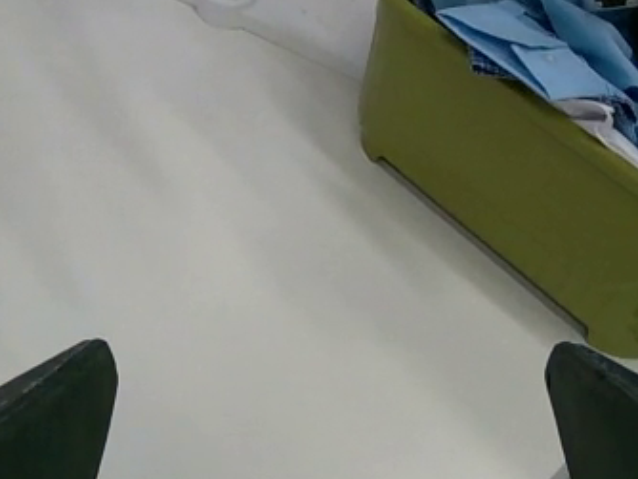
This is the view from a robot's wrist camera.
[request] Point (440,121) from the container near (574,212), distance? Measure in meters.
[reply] 0.123 m
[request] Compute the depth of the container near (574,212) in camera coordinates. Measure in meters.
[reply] 0.519 m
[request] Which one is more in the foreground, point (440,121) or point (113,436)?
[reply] Point (113,436)
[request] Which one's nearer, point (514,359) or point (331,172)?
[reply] Point (514,359)
